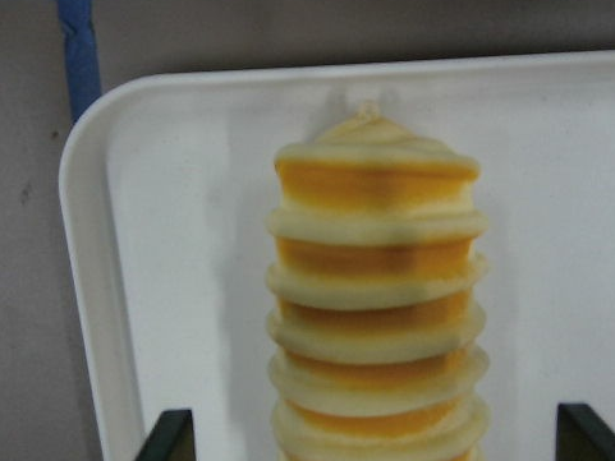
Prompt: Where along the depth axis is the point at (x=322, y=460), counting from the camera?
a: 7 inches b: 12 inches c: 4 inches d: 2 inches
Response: a: 7 inches

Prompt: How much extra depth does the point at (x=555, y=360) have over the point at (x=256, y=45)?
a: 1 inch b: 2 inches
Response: a: 1 inch

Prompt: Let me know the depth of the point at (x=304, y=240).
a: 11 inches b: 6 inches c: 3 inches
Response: b: 6 inches

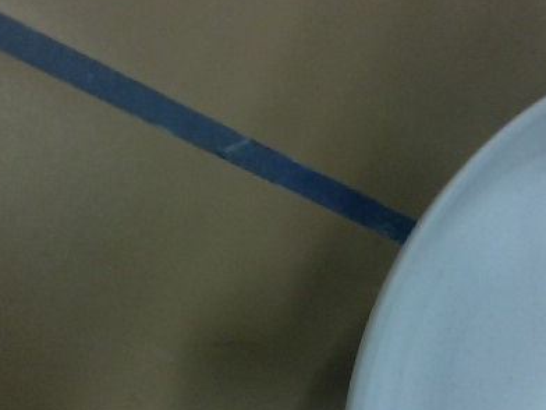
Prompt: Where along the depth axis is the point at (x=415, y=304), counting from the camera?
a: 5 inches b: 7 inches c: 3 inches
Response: b: 7 inches

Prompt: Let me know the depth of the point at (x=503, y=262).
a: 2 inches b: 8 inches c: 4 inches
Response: b: 8 inches

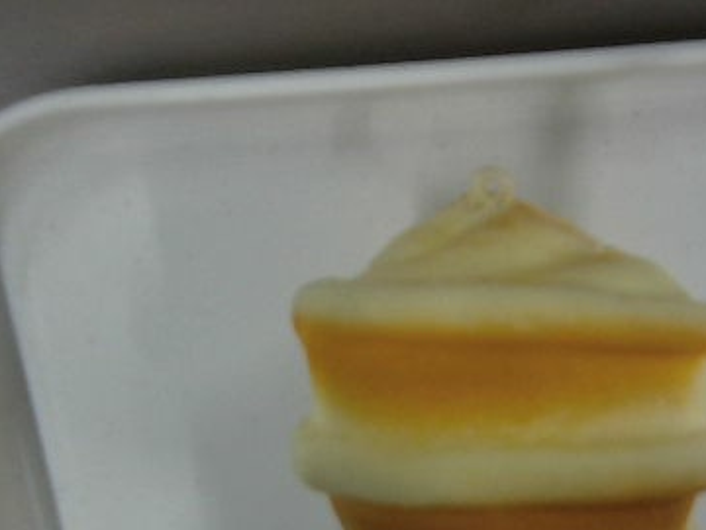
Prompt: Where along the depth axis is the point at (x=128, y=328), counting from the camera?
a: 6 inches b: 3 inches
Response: a: 6 inches

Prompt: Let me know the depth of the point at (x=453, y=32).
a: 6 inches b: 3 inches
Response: a: 6 inches

